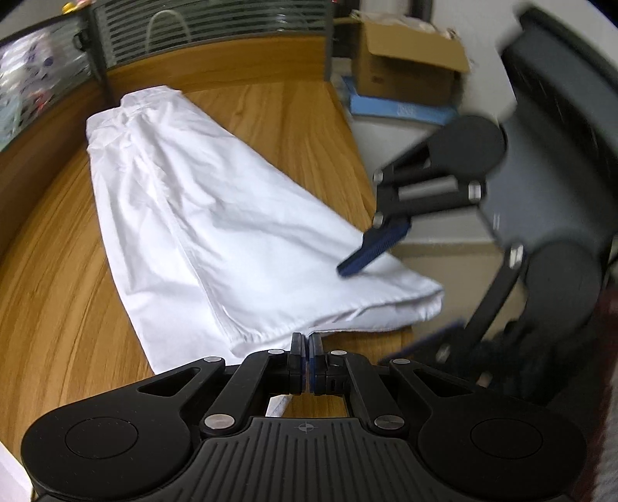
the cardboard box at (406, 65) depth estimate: 52.2 centimetres
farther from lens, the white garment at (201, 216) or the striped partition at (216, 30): the striped partition
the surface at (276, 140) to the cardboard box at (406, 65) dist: 40.9 centimetres
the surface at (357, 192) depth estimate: 32.7 centimetres
